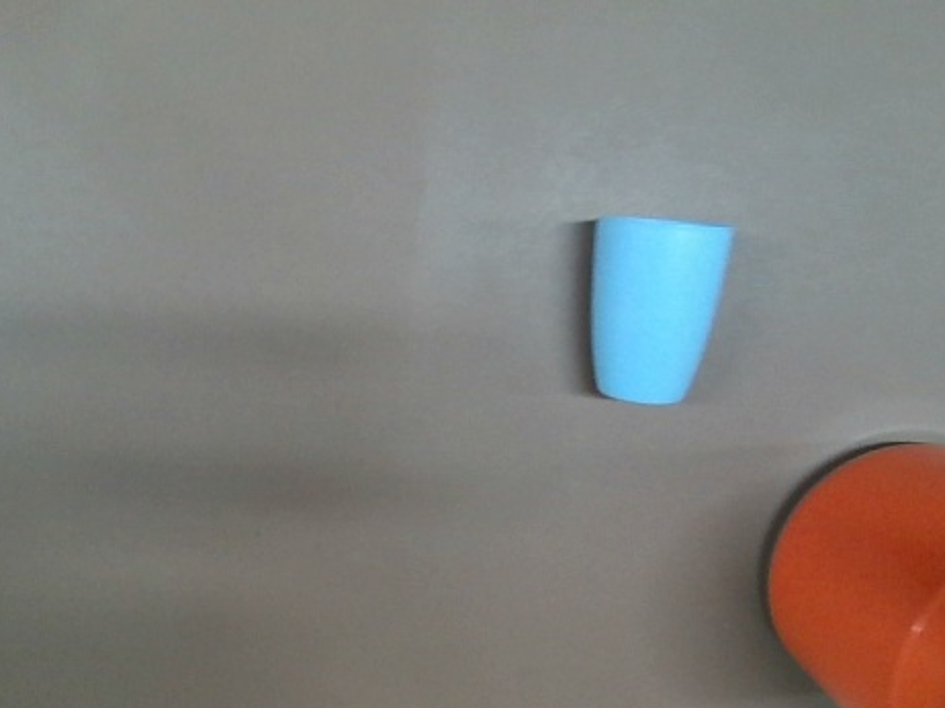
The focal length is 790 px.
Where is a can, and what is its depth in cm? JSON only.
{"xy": [931, 573], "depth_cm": 38.9}
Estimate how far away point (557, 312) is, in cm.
51.4
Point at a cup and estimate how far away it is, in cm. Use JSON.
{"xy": [659, 269], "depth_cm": 44.3}
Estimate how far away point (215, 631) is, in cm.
56.6
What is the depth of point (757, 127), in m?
0.486
